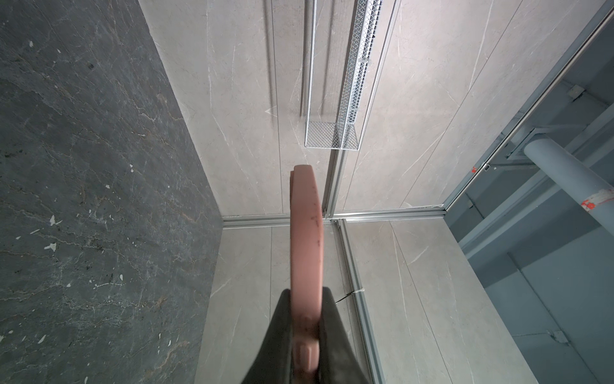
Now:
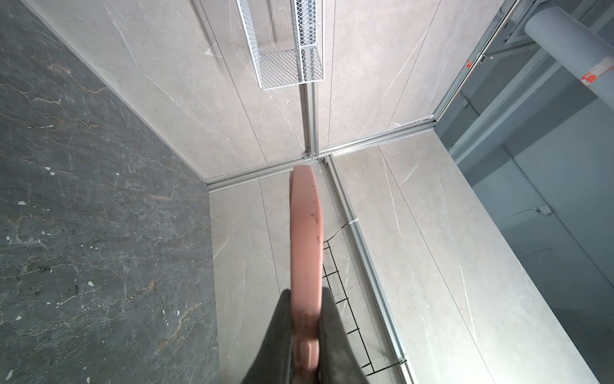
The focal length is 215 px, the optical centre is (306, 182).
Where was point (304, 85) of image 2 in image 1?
[336, 152]
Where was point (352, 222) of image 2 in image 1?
[358, 291]
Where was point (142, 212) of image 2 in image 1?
[174, 226]
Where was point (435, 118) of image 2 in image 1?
[444, 207]
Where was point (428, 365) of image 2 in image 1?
out of view
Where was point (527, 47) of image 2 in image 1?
[527, 166]
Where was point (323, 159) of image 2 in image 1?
[336, 222]
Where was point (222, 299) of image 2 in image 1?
[206, 348]
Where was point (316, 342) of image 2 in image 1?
on the gripper
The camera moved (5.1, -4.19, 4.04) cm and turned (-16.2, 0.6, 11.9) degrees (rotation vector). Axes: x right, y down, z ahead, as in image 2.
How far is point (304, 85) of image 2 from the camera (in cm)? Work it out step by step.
Match in image 1: (336, 152)
Lens distortion: small, but non-square pixels can throw off triangulation
Estimated depth: about 58.8 cm
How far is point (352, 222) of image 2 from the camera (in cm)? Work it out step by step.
Match in image 1: (358, 291)
Lens distortion: small, but non-square pixels can throw off triangulation
Estimated depth: about 73.3 cm
